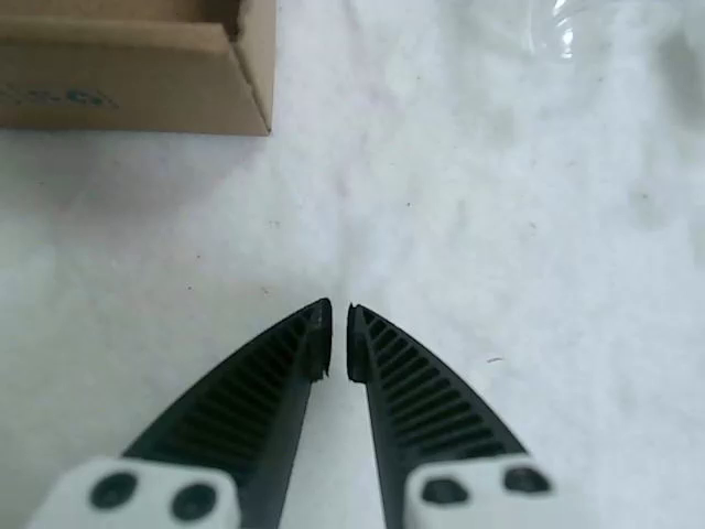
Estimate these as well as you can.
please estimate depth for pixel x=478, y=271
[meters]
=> The range from the camera to pixel x=478, y=271 is 0.155 meters.
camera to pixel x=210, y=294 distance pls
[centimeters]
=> Pixel x=210, y=294 has a depth from the camera of 14.8 centimeters.
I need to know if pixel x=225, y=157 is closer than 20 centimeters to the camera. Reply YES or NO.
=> YES.
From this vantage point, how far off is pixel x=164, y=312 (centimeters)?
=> Measured from the camera, pixel x=164, y=312 is 14.7 centimeters away.
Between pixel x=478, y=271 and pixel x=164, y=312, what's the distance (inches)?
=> The Euclidean distance from pixel x=478, y=271 to pixel x=164, y=312 measures 3.8 inches.
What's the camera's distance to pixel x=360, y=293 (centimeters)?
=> The camera sees pixel x=360, y=293 at a depth of 15.1 centimeters.
